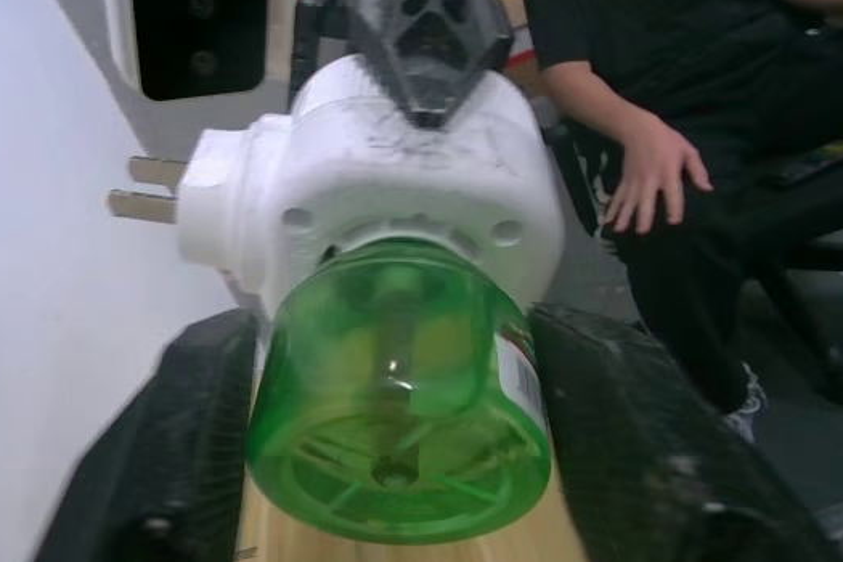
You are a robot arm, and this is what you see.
**Question:** narrower than 15 millimeters, the bottle?
**Answer:** no

**Question:** For the log: distance between the seated person and the bottle? Tell me briefly.
**Answer:** approx 915 millimeters

**Question:** What's the range from the camera to the seated person? Tell me briefly.
**Answer:** About 854 millimeters from the camera.

**Question:** depth of the bottle
Answer in a sentence.
**Answer:** That's 74 millimeters.

